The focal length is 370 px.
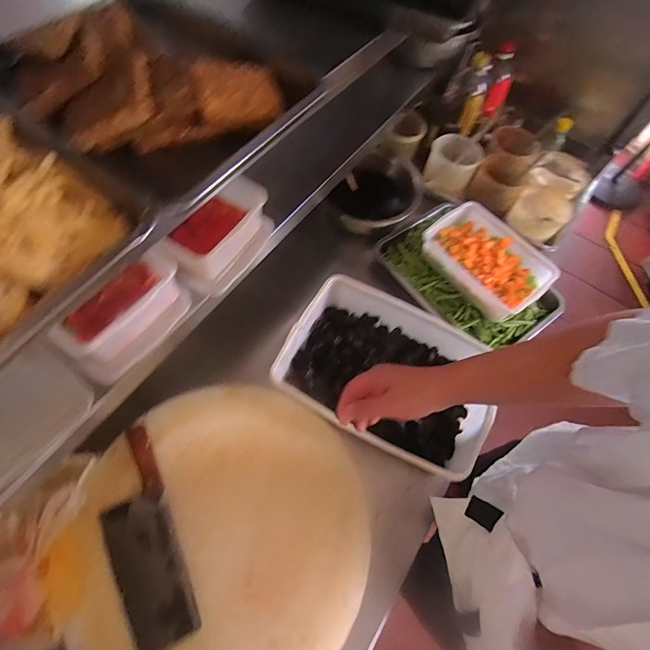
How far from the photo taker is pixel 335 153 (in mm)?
880

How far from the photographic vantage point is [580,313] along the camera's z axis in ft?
6.819

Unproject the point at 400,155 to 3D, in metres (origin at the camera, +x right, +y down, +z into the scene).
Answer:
(0.198, -0.447, 0.984)

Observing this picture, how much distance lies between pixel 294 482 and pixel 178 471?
0.195 metres

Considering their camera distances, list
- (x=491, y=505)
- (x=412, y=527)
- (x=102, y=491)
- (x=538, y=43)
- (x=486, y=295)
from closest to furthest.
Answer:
1. (x=491, y=505)
2. (x=102, y=491)
3. (x=412, y=527)
4. (x=486, y=295)
5. (x=538, y=43)

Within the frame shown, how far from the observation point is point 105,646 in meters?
0.504

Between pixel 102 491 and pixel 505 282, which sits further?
pixel 505 282

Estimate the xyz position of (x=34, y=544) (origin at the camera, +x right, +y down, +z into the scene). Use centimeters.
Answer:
(-41.4, 31.3, 53.1)

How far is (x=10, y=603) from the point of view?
502 millimetres

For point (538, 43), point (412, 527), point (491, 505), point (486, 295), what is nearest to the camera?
point (491, 505)

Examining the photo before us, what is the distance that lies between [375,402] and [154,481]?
0.401 m

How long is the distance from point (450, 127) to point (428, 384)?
860 mm

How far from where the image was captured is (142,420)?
0.645m

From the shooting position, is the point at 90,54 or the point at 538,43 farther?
the point at 538,43

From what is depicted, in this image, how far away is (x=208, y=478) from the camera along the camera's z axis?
0.624 metres

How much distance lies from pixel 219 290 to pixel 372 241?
496mm

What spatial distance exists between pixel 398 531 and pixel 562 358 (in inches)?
18.51

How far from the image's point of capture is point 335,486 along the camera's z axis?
62.1 centimetres

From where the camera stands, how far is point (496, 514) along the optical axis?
1.601ft

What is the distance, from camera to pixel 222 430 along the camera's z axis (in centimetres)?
65.1

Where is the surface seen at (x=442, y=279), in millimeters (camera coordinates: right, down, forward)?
(267, -104, 846)

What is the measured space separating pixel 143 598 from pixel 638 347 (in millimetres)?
681

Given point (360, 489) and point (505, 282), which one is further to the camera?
point (505, 282)
